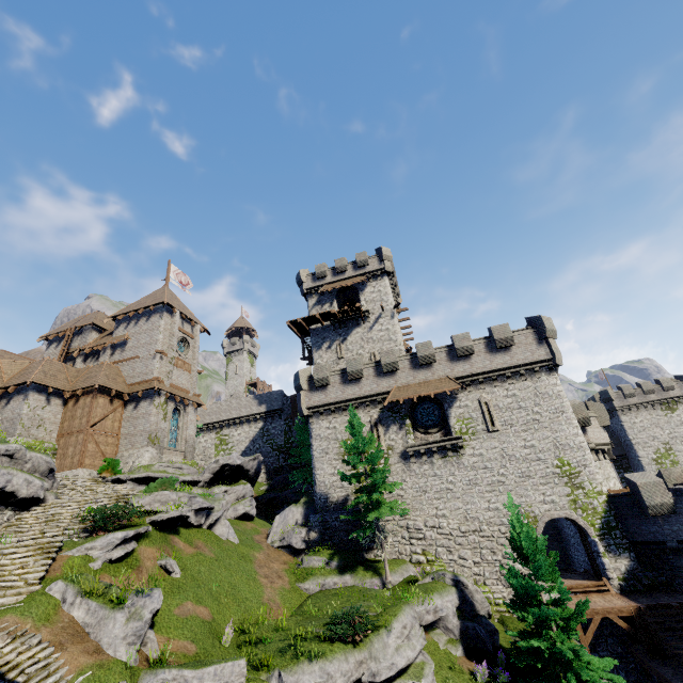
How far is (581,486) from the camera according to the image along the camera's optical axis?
22.2m

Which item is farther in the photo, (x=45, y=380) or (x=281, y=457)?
(x=281, y=457)

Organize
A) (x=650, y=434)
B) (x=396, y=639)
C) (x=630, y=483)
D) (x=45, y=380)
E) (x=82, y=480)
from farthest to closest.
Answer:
(x=650, y=434) → (x=45, y=380) → (x=82, y=480) → (x=630, y=483) → (x=396, y=639)

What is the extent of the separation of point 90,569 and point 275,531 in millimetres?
14336

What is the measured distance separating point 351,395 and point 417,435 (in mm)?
6132

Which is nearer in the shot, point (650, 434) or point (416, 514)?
point (416, 514)

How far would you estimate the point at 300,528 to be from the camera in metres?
24.5

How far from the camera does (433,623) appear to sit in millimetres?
16703

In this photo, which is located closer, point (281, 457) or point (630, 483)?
point (630, 483)

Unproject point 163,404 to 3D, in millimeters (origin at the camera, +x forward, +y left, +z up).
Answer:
(30859, 16057, -5738)

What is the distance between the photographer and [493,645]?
55.2 feet

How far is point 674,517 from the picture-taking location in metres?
19.4

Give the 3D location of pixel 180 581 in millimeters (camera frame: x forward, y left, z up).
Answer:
(15664, 7367, -10989)

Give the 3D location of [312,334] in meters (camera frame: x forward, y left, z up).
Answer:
(38.75, 3.33, 0.79)

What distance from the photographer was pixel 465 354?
27.0m

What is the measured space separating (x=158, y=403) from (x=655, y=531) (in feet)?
120

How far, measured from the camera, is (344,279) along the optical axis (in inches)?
1576

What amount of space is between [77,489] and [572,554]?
35.3 meters

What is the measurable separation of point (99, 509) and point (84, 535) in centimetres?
141

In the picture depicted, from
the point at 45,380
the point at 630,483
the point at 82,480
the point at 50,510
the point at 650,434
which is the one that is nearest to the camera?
the point at 50,510

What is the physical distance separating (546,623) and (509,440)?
37.6 feet

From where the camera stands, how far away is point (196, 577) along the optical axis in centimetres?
1655

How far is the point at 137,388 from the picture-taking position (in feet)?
101
